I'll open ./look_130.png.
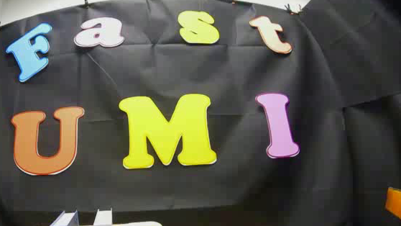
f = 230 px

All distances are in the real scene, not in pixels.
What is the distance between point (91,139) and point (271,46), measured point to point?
95.5 centimeters.
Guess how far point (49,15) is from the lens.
89.2 centimeters.
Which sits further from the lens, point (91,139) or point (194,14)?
Point (194,14).
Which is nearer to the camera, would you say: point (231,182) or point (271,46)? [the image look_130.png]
Point (231,182).
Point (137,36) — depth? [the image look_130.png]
93.9 centimeters.
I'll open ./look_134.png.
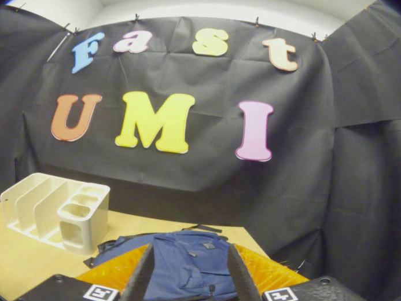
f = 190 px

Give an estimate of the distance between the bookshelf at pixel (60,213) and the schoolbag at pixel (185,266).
35.5 centimeters.
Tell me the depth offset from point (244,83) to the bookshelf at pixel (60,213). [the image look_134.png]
-52.4 centimeters.
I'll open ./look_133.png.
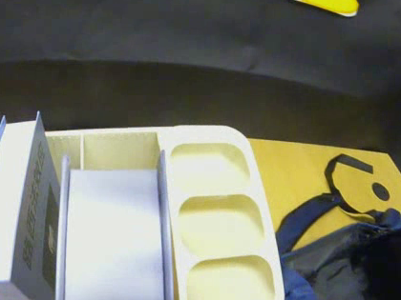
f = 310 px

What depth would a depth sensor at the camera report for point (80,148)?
29.7 centimeters.
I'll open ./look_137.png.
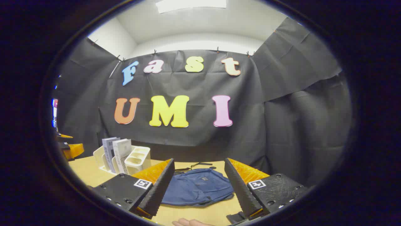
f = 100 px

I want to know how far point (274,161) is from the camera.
62.1 centimeters.
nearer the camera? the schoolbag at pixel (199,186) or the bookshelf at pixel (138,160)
The schoolbag.
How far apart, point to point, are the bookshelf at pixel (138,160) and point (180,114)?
54.6 centimeters.
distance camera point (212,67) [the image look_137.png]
95.9 centimeters.
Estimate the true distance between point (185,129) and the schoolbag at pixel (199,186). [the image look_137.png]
57.2 centimeters.
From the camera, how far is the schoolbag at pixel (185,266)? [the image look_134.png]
33.1 centimeters.
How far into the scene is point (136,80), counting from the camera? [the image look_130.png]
84.6 centimeters.
